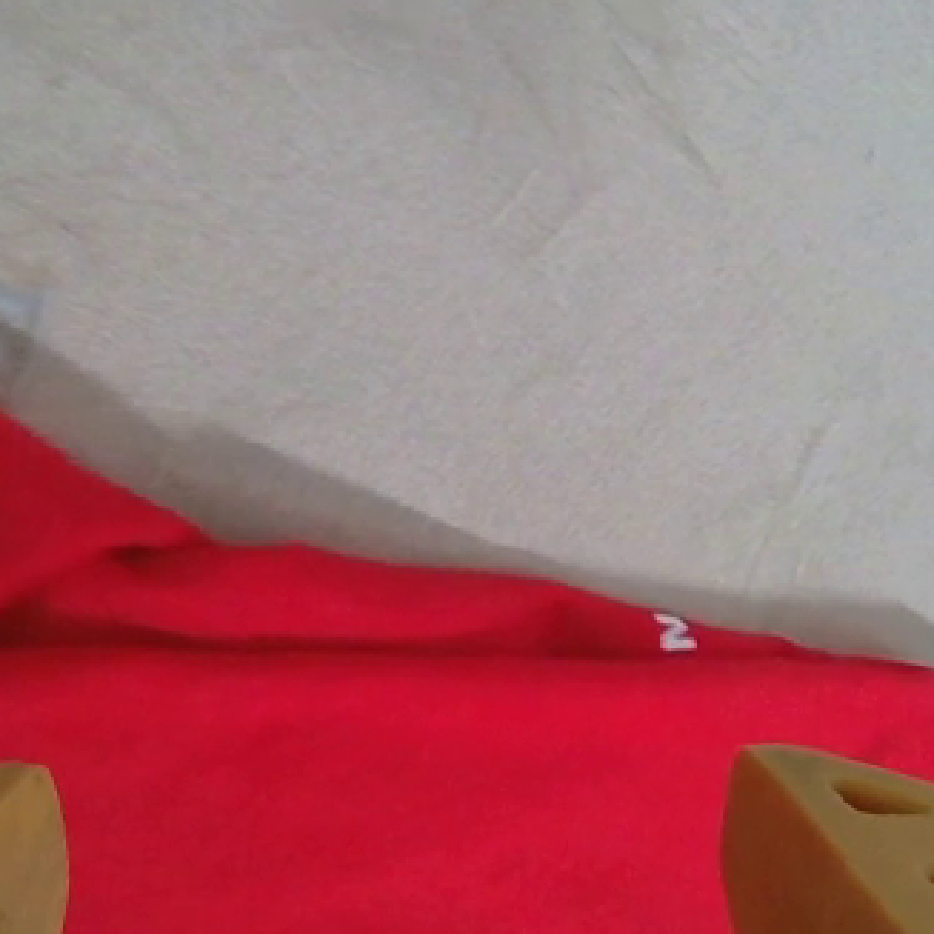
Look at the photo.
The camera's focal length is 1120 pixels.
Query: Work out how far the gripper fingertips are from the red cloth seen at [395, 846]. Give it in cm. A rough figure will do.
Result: About 8 centimeters straight-line.
